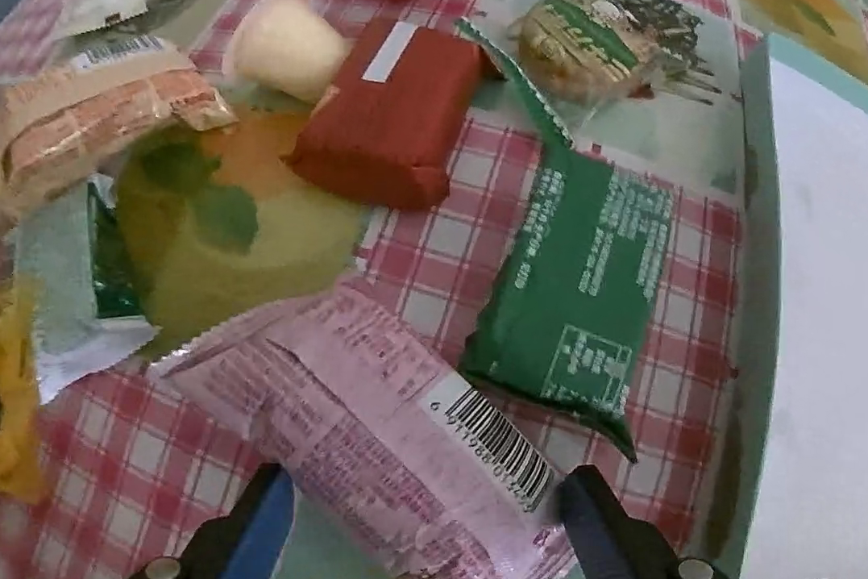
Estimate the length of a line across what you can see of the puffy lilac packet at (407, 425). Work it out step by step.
Real span ≈ 4.2 cm
Endpoints: (321, 507), (459, 376)
Apparent span = √((459 - 321)² + (507 - 376)²) = 190 px
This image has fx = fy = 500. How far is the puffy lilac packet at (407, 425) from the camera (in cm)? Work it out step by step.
Depth = focal length · real span / apparent span = 500 · 4.2 / 190 = 11.1 cm
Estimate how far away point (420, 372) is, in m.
0.11
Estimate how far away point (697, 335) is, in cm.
14.4
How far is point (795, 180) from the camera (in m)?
0.15
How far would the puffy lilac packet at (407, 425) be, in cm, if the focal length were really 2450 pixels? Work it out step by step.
Depth = focal length · real span / apparent span = 2450 · 4.2 / 190 = 54.2 cm
